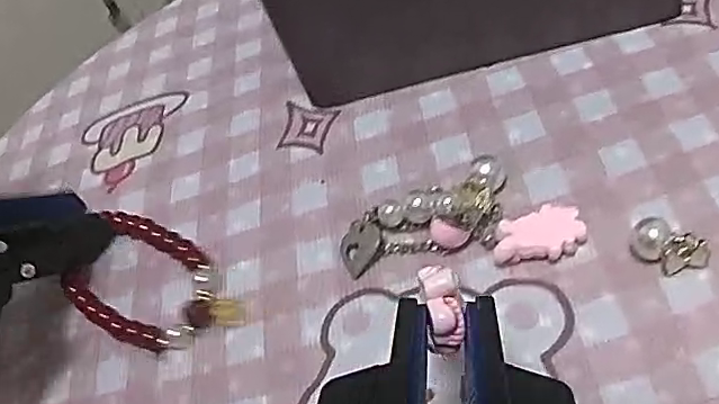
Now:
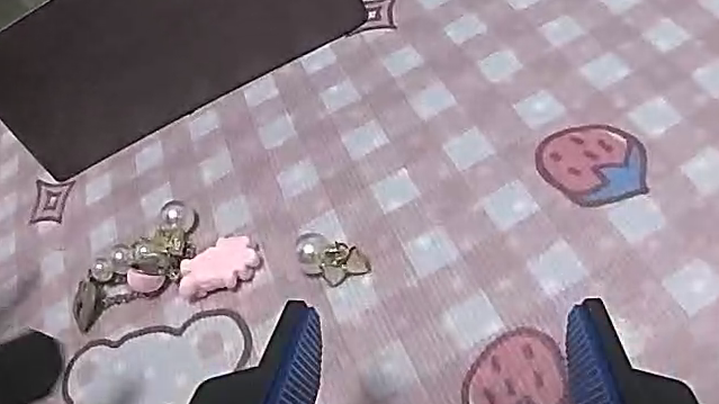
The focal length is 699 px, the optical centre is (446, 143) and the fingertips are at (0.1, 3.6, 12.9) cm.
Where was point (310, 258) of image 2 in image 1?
[654, 242]
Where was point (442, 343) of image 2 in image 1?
out of view
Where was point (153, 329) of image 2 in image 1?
[449, 287]
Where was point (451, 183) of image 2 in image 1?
out of view
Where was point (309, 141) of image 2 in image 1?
[632, 122]
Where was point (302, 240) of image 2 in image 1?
[645, 222]
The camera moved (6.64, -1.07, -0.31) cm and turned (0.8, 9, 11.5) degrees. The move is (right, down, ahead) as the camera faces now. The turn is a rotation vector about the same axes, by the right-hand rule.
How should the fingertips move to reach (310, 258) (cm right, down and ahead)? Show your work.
Same point in image 1: (654, 242)
Lens distortion: small
Corrected for the turn = (654, 242) rotated by (-0.8, -9, -11.5) degrees = (556, 217)
Parallax in x = 556 - 310 = 246 px
Pixels from centre = 556 - 446 = 110 px
Depth = (focal length · move right - pixels from centre · move ahead) / parallax = (699 · 6.64 - 110 · (-0.31)) / 246 = (4641.36 - (-34.1)) / 246 = 4675.46 / 246 = 19.0 cm
Right of the camera = (x - centre x) · depth / focal length = (310 - 446) · 19.0 / 699 = -3.7 cm
Down from the camera = (y - centre y) · depth / focal length = (258 - 143) · 19.0 / 699 = 3.1 cm
Offset = (right, down, depth) - fingertips = (-3.7, 3.1, 19.0) - (0.1, 3.6, 12.9) = (-3.8, -0.5, 6.1) cm
Between the fingers? no
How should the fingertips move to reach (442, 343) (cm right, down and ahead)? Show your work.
Same point in image 1: out of view, so can't triangulate
Estimated depth ≈ 16.5 cm
Right of the camera ≈ -0.1 cm
Down from the camera ≈ 4.9 cm
Offset = (right, down, depth) - fingertips = (-0.1, 4.9, 16.5) - (0.1, 3.6, 12.9) = (-0.2, 1.3, 3.6) cm
Between the fingers? no
